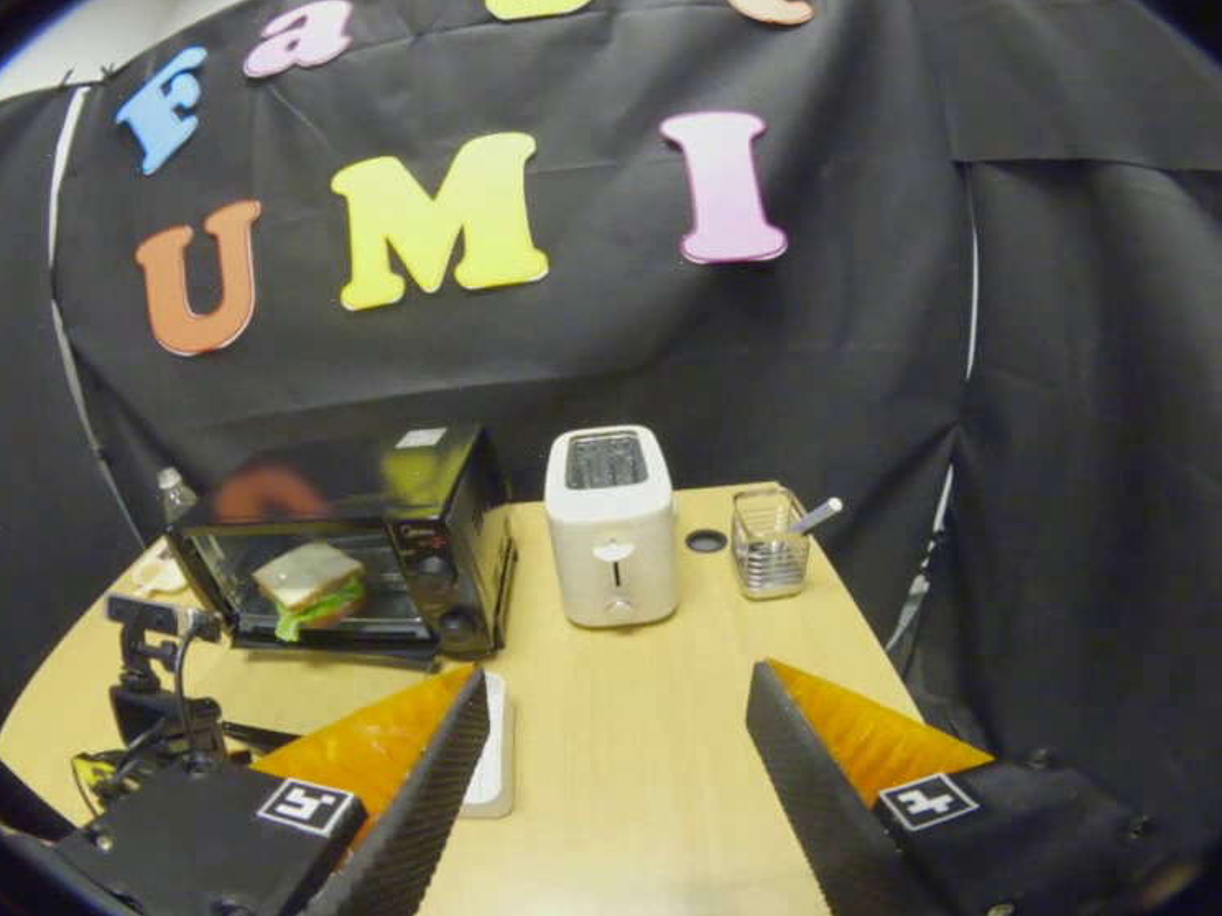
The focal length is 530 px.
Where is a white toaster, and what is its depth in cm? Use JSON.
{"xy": [609, 476], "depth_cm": 51.8}
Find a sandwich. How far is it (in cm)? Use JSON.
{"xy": [308, 578], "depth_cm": 50.0}
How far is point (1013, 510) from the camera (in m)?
0.694
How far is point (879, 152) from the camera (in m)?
0.640
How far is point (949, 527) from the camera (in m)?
0.884
